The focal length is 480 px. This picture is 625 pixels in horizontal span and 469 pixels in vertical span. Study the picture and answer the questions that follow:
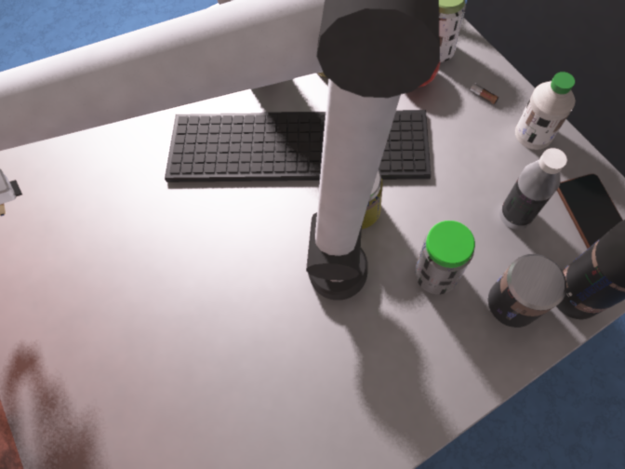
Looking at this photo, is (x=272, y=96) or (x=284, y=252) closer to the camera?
(x=284, y=252)

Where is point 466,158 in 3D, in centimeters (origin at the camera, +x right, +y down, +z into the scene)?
(25.6, -12.6, 78.5)

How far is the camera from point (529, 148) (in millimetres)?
781

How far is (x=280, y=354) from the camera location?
2.268 ft

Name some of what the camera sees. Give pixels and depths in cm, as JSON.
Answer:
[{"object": "battery", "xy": [484, 93], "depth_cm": 81.8}, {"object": "keyboard", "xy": [281, 147], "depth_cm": 80.6}]

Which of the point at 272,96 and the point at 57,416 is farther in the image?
the point at 272,96

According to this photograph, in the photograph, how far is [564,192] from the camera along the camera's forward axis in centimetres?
73.7

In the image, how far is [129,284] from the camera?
755 millimetres

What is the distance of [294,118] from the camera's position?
827 millimetres

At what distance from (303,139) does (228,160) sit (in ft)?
0.423

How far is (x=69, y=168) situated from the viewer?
848mm

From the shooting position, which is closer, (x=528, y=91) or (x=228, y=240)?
(x=228, y=240)

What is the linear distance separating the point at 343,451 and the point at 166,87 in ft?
1.685

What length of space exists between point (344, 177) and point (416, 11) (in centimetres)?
18.6

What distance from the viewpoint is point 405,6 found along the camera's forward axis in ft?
0.772

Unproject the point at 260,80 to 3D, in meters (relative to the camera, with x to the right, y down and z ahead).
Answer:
(-0.031, -0.095, 0.301)

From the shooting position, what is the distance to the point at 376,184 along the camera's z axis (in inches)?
26.31

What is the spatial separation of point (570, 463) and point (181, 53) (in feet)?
4.887
